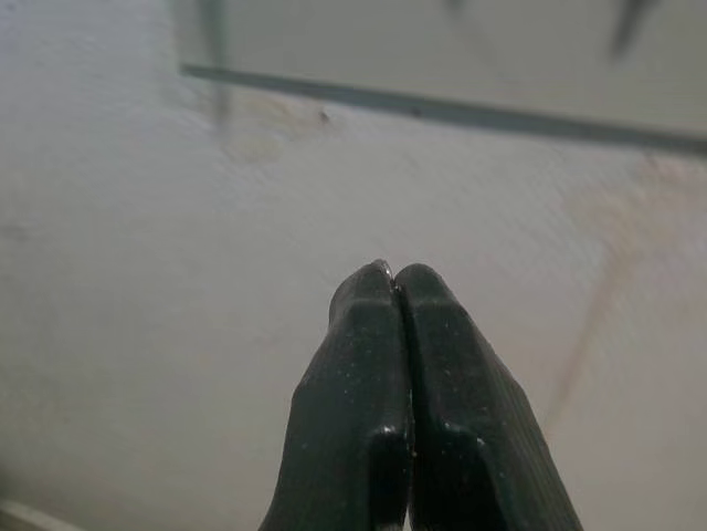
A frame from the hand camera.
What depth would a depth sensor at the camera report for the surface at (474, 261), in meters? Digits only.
0.252

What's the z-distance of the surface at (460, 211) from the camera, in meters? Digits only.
0.240

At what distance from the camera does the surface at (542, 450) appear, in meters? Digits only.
0.061

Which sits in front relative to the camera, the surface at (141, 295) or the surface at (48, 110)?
surface at (48, 110)

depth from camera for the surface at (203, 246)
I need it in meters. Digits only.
0.309

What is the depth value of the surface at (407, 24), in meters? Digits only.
0.203

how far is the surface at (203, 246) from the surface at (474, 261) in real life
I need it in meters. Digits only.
0.181

